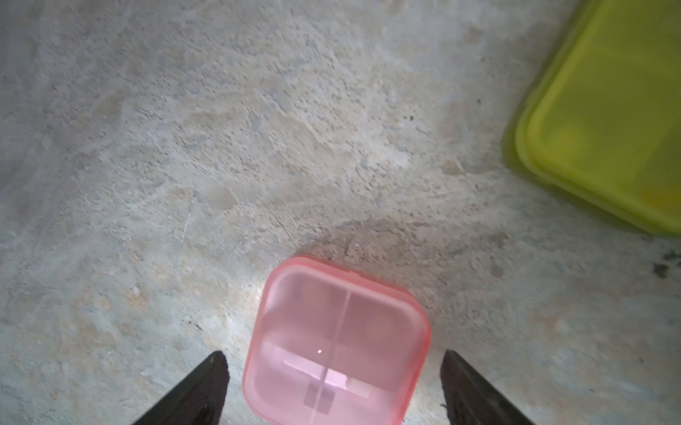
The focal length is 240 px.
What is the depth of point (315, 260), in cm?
12.0
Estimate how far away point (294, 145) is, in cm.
11.7
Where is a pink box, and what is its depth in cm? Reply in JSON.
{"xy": [341, 340], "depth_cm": 12.1}
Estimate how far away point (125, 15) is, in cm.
12.6
